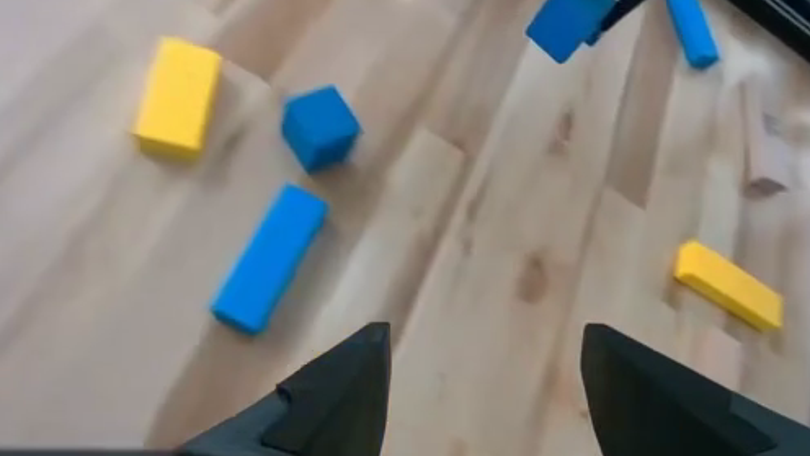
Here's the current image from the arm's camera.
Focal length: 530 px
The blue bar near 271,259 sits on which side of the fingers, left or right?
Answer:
Easy: left.
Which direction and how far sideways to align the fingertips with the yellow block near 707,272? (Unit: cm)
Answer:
Maybe 17.5 cm right.
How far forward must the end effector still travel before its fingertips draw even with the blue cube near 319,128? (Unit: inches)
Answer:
Still 7.3 in.
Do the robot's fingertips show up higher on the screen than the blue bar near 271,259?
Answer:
No.
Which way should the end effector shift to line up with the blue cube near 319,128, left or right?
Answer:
I'm going with left.
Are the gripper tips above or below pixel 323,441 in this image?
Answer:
In the image, the gripper tips are above pixel 323,441.
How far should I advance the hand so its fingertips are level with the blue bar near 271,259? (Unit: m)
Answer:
Estimated 0.146 m.
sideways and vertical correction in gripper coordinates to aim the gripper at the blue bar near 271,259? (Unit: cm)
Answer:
It's 9.6 cm left and 3.3 cm down.
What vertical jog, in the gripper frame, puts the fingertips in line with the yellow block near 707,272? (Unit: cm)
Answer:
Shift 8.3 cm down.
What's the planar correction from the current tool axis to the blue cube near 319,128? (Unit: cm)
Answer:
Move 7.8 cm left and 2.5 cm up.
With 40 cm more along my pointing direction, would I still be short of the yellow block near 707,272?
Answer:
no
